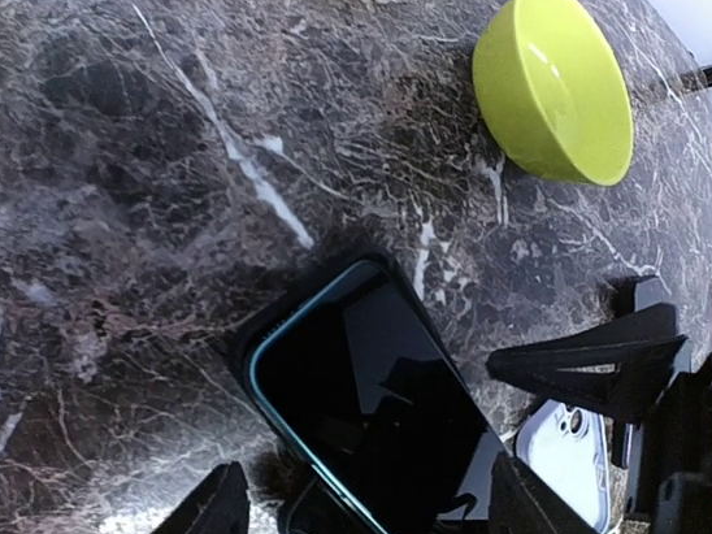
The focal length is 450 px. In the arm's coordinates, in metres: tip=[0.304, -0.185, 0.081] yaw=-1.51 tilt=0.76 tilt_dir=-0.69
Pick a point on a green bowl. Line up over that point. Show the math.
Green bowl: at (550, 90)
Going straight down, the gripper lands at: (287, 434)
Gap right in the image ≈ 0.167 m
Gap up in the image ≈ 0.163 m
Image right, in the arm's axes = (cos(yaw), sin(yaw)) = (cos(-1.51), sin(-1.51)) = (0.061, -0.998)
Image up, in the arm's axes = (-sin(yaw), cos(yaw)) = (0.998, 0.061)
Move = gap right × image right + gap up × image up = 0.167 × (0.061, -0.998) + 0.163 × (0.998, 0.061) = (0.173, -0.157) m
Goal = tip + move = (0.304, -0.185) + (0.173, -0.157) = (0.477, -0.342) m
Length of the move = √(0.173² + (-0.157)²) = 0.234 m
Already lined up (within 0.02 m)? 0.234 ≥ 0.02, so no
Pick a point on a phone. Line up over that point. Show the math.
Phone: at (351, 376)
Going straight down, the gripper lands at: (287, 434)
Gap right in the image ≈ 0.025 m
Gap up in the image ≈ 0.017 m
Image right, in the arm's axes = (cos(yaw), sin(yaw)) = (cos(-1.51), sin(-1.51)) = (0.061, -0.998)
Image up, in the arm's axes = (-sin(yaw), cos(yaw)) = (0.998, 0.061)
Move = gap right × image right + gap up × image up = 0.025 × (0.061, -0.998) + 0.017 × (0.998, 0.061) = (0.018, -0.024) m
Goal = tip + move = (0.304, -0.185) + (0.018, -0.024) = (0.322, -0.209) m
Length of the move = √(0.018² + (-0.024)²) = 0.030 m
Already lined up (within 0.02 m)? 0.030 ≥ 0.02, so no
